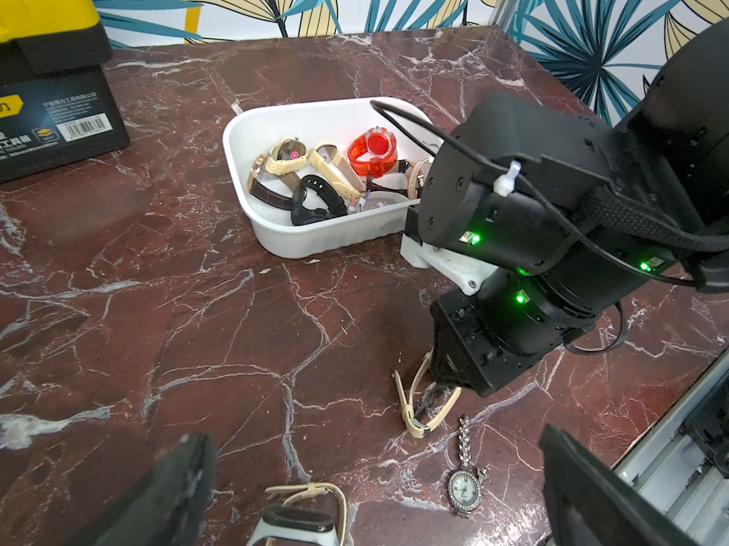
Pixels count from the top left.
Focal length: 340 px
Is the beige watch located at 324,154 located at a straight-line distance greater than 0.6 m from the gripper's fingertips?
no

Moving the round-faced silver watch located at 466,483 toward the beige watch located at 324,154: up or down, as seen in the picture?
up

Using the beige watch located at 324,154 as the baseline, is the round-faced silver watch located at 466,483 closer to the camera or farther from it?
closer

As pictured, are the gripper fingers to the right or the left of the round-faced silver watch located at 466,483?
left

